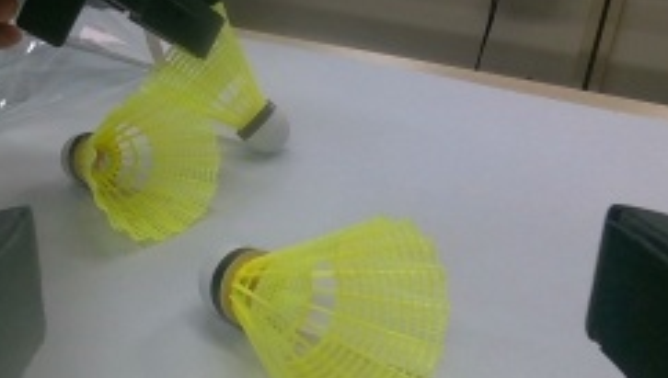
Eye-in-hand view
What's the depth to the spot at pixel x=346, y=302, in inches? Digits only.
8.0
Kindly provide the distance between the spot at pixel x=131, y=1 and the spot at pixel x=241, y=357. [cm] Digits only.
15.4
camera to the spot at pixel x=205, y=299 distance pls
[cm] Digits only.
20.4
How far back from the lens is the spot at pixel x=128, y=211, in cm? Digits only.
26.4
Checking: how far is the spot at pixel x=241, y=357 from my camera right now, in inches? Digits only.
7.7
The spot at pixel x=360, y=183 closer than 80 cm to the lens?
yes
